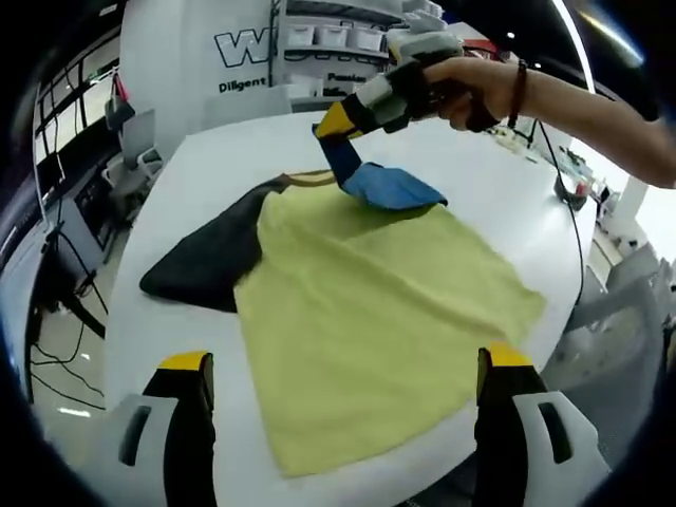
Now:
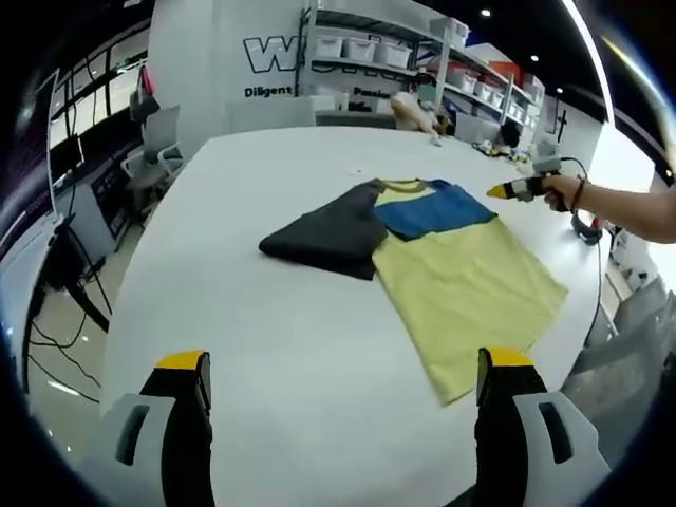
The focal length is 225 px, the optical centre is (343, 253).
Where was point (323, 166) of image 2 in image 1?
[301, 150]
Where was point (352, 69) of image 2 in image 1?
[325, 55]
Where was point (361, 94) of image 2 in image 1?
[336, 79]
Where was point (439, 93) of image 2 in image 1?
hidden
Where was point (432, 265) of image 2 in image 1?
[413, 233]
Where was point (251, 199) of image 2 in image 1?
[233, 187]
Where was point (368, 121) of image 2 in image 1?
hidden
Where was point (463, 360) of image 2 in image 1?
[451, 321]
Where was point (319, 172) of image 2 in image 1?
[297, 156]
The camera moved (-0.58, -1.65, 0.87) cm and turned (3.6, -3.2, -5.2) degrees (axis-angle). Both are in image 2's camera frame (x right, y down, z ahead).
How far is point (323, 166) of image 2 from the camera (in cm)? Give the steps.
Same point in image 1: (301, 150)
Lens distortion: too large to triangulate
Depth ≈ 53.4 cm
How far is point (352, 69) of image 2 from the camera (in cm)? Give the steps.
Same point in image 1: (325, 55)
Lens distortion: too large to triangulate
Depth ≈ 204.2 cm
